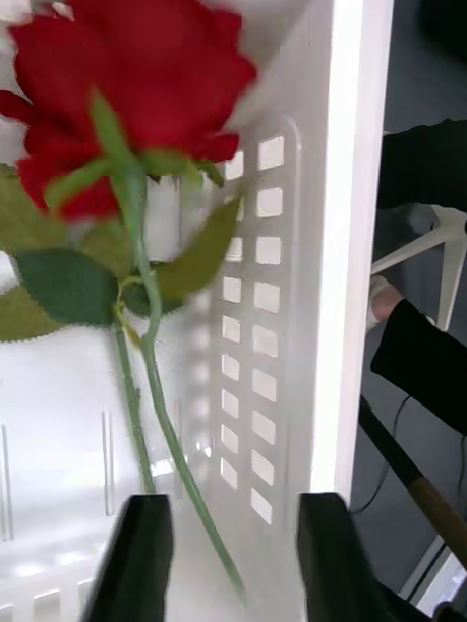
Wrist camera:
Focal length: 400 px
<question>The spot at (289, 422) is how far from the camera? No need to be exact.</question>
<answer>21 centimeters</answer>
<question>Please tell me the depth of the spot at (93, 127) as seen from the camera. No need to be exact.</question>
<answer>15 centimeters</answer>
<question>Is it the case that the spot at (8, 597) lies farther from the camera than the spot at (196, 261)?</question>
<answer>yes</answer>
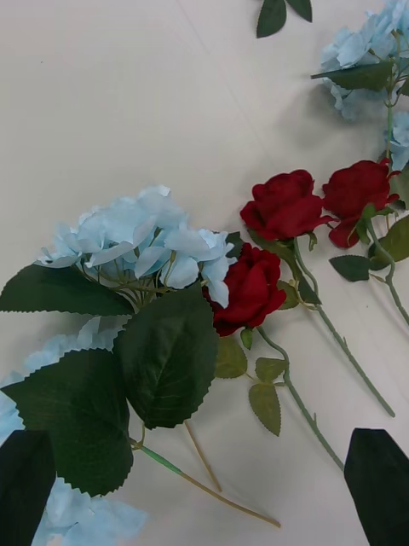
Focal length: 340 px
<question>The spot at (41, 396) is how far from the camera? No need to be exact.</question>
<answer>19 centimeters</answer>
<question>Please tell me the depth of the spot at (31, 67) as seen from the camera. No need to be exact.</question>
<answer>33 centimeters</answer>
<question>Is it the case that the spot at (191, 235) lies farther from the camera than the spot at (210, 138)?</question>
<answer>no</answer>
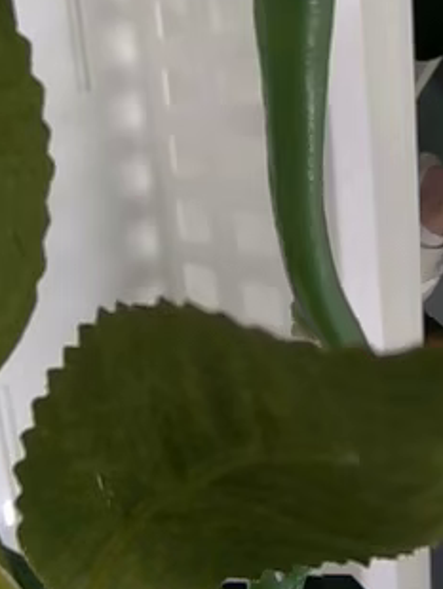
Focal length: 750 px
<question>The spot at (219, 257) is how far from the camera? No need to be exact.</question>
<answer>27 centimeters</answer>
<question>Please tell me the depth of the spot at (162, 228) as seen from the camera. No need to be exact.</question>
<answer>29 centimeters</answer>
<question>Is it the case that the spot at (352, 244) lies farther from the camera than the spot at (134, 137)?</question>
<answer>no</answer>
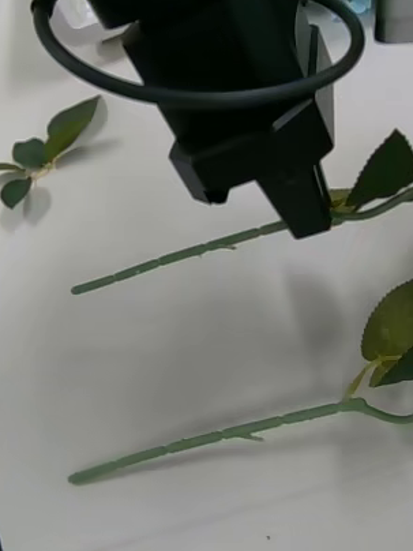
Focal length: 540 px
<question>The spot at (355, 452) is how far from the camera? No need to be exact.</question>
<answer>28 centimeters</answer>
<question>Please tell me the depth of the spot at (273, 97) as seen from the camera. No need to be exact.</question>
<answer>19 centimeters</answer>
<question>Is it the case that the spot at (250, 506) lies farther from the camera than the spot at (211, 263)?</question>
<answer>no</answer>
